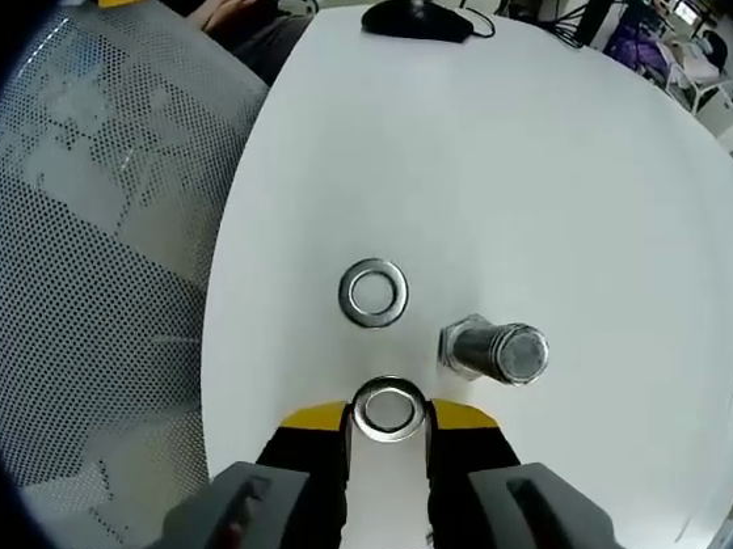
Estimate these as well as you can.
The white table at pixel 531,165 or the threaded stud at pixel 496,351: which one is nearer the camera? Reply in plain English. Should be the threaded stud.
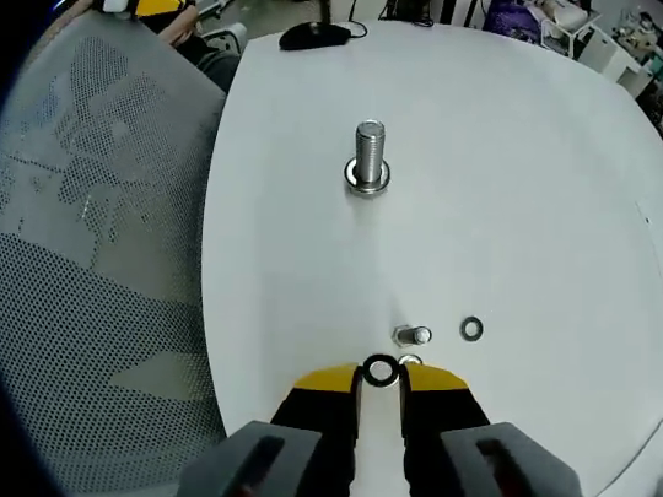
The table at pixel 550,181 or the threaded stud at pixel 368,155: which one is nearer the camera? Reply in plain English. Should be the threaded stud.
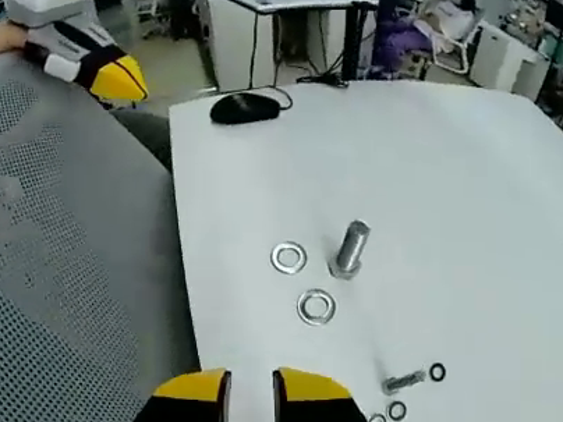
The upright threaded stud at pixel 349,248 or the small bolt at pixel 403,383: which one is nearer the camera? Reply in plain English. Should be the small bolt.
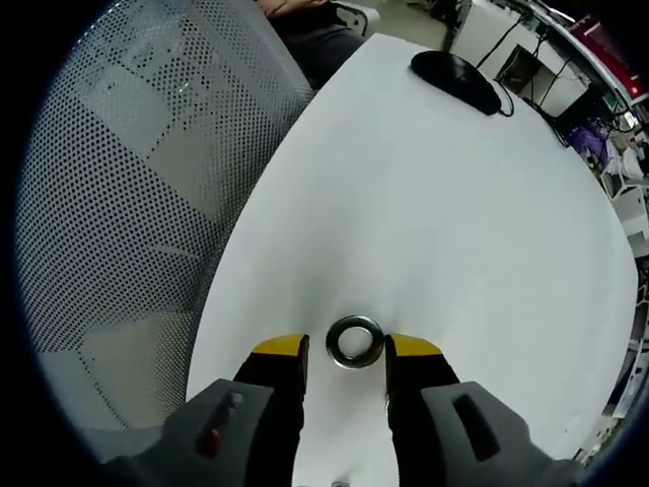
The washer at pixel 356,342 or the surface at 442,137: which one is nearer the camera? Reply in plain English. Should be the washer at pixel 356,342.
